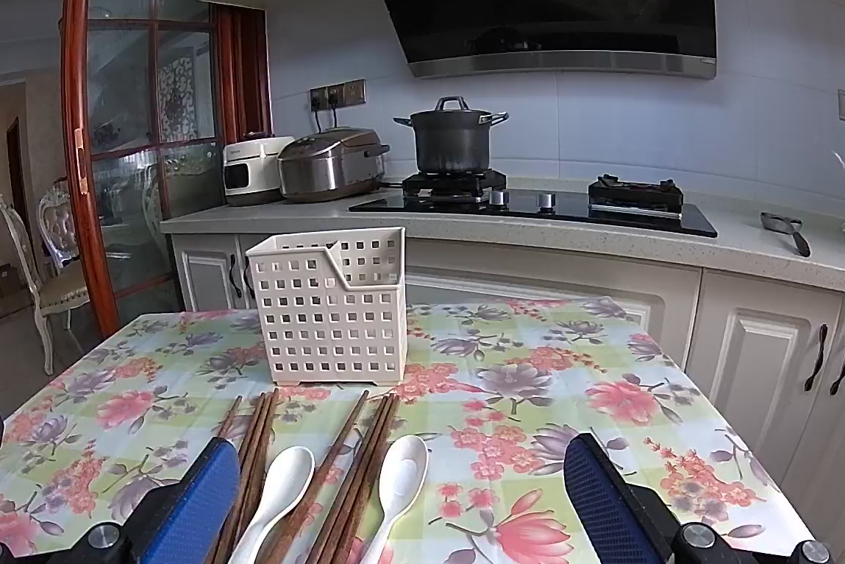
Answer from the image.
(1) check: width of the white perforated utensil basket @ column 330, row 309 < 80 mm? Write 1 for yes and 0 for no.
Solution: 0
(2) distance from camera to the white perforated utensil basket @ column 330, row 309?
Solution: 0.432 m.
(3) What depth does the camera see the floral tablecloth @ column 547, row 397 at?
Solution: 0.423 m.
